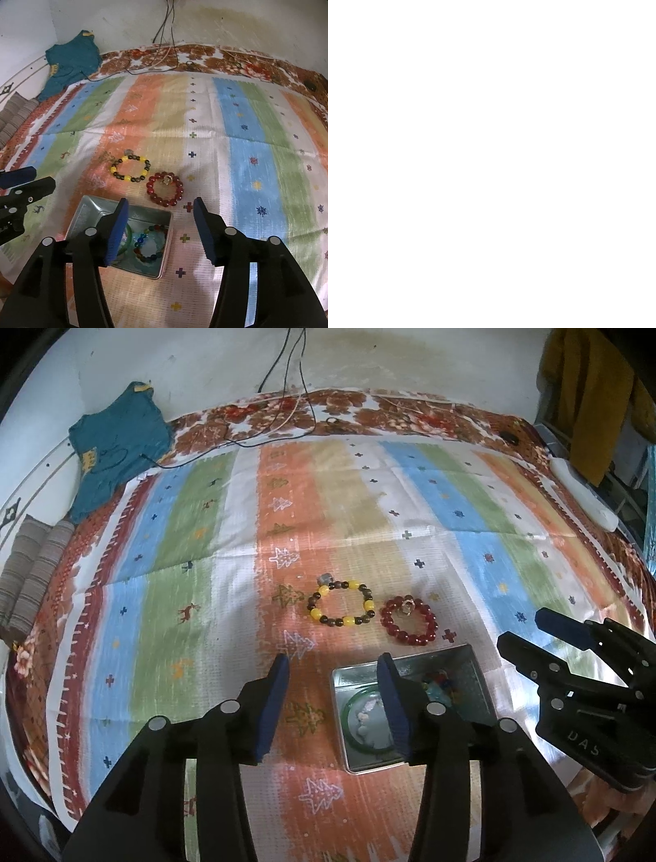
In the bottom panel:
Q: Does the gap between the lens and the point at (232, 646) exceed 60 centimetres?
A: no
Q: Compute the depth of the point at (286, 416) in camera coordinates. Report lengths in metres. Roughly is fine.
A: 0.65 metres
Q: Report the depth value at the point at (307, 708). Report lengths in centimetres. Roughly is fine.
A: 24 centimetres
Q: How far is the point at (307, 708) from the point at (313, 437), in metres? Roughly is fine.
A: 0.66 metres
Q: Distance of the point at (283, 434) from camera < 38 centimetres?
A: no
